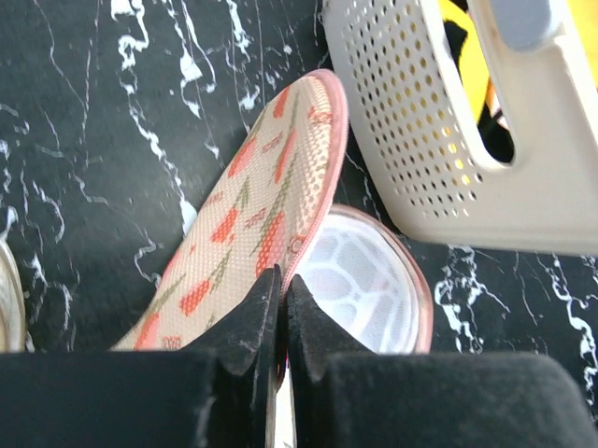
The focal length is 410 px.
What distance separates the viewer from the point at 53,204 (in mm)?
258

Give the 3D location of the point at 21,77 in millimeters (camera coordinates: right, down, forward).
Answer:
(-179, -94, 254)

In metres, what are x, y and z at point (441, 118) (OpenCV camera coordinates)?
(0.081, -0.060, 0.232)

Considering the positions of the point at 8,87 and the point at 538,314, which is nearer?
the point at 8,87

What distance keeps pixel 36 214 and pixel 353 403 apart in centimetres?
28.4

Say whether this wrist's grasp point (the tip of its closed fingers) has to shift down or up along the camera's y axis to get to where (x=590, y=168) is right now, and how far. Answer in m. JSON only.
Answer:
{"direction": "up", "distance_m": 0.043}

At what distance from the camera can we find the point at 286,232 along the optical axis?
0.14 m

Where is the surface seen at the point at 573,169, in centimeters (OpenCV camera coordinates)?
(11.6, -2.3, 17.3)

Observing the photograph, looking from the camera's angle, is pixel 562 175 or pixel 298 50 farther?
pixel 298 50

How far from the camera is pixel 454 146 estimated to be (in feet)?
0.77

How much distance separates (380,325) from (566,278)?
24.2 centimetres

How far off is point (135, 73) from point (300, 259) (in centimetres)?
22.0

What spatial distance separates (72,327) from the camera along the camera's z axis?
26.0 cm

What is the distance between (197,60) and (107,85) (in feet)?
0.22

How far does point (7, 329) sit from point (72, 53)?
0.18m

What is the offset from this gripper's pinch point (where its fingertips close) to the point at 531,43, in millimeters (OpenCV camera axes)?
(98, -92, 13)

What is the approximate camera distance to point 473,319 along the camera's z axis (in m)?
0.38

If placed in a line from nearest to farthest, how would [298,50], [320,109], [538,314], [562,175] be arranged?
[320,109] < [562,175] < [298,50] < [538,314]

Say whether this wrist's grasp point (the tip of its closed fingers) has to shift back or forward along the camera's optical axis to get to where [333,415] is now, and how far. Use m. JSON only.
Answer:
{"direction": "back", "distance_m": 0.119}

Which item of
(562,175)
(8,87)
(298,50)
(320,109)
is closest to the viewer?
(320,109)

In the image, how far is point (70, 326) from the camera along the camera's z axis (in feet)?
0.85

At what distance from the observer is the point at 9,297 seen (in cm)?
22.3

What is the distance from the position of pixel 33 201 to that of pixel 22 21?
0.383ft

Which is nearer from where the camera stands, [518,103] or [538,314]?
[518,103]

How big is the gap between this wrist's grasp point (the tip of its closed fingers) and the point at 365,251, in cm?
17.0

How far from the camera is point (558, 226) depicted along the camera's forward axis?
198 millimetres

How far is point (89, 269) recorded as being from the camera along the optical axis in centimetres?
26.4
